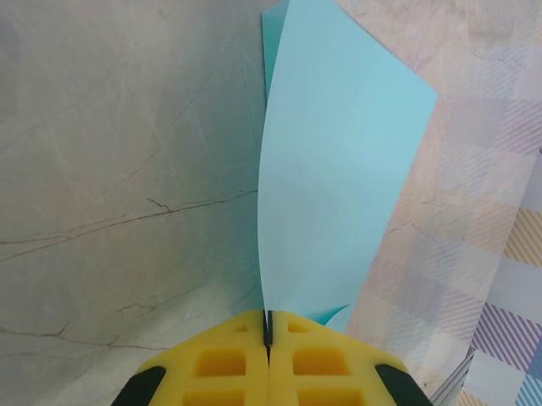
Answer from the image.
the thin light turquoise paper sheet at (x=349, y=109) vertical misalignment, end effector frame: 4.9 cm up
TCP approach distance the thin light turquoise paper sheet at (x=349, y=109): 6.5 cm
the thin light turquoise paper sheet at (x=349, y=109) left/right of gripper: right
